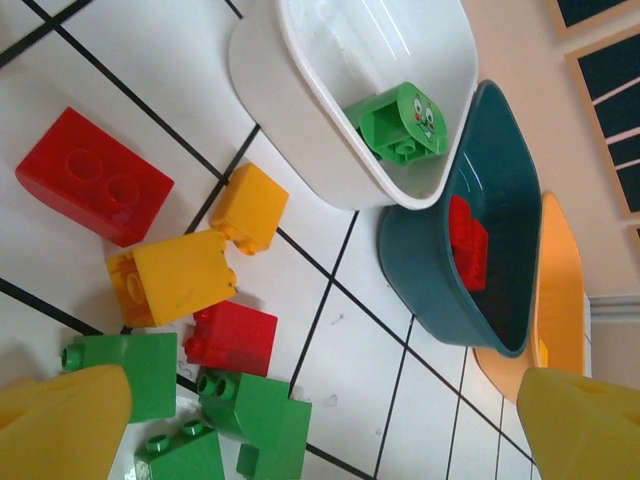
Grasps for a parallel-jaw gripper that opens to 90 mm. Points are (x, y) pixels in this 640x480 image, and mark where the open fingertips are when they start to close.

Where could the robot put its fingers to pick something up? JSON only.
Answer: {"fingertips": [[125, 429], [178, 223]]}

